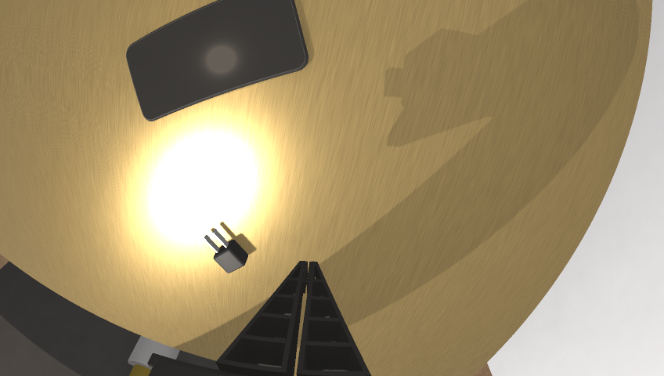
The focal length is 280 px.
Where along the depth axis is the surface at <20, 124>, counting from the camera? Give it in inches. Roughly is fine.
Approximately 7 in.

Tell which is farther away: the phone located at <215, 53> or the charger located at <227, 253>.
It would be the charger.

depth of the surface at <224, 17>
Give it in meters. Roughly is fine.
Maybe 0.16 m.

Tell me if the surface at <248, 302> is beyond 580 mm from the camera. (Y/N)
N

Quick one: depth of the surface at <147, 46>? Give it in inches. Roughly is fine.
Roughly 6 in from the viewpoint.

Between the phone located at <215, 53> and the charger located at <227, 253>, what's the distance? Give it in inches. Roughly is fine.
Roughly 6 in in a straight line.

